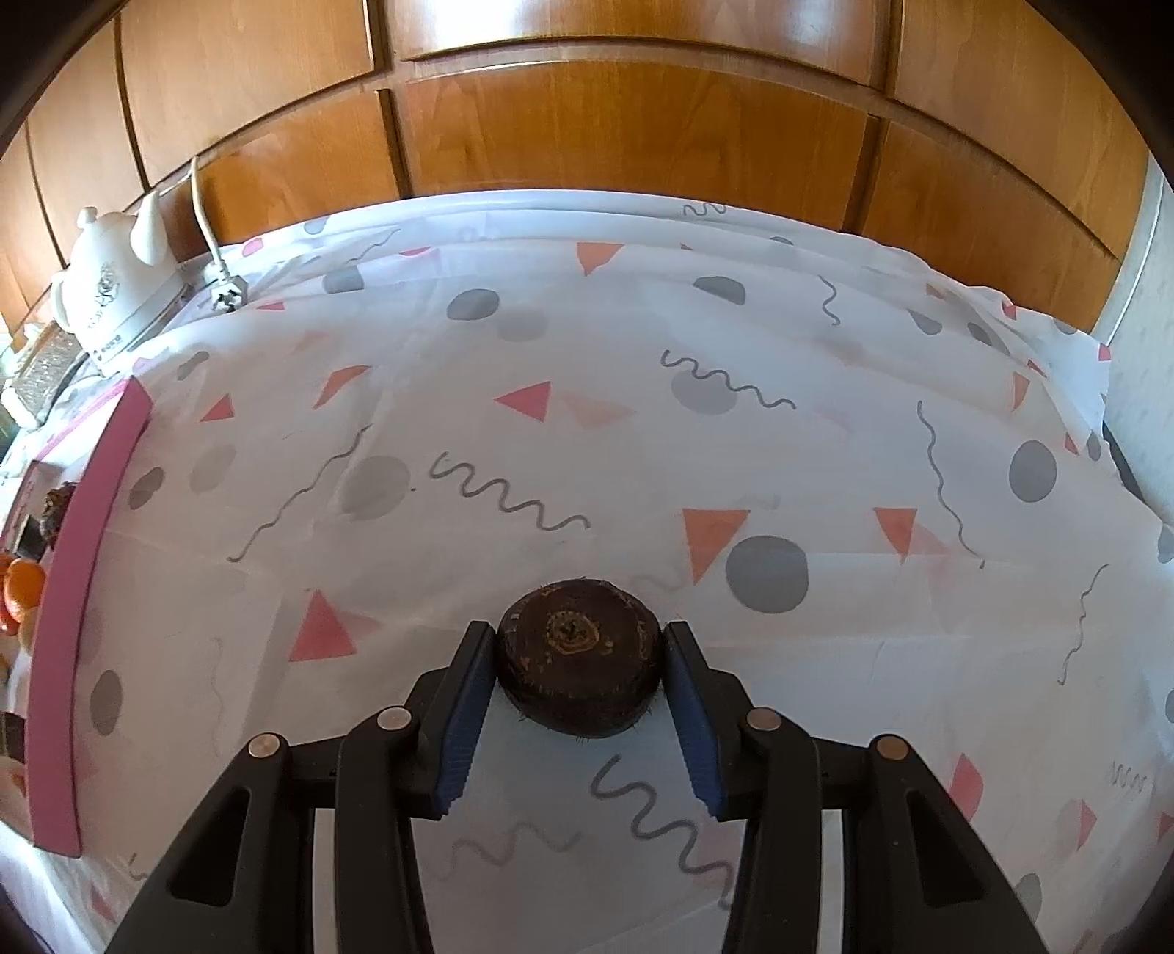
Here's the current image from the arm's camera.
1. I'm about to grab the dark round fruit at 577,650. How wide is it?
a. 0.042 meters
b. 0.024 meters
c. 0.014 meters
a. 0.042 meters
2. What distance is the dark round fruit at 577,650 from the camera at?
a. 0.192 meters
b. 0.106 meters
c. 0.348 meters
b. 0.106 meters
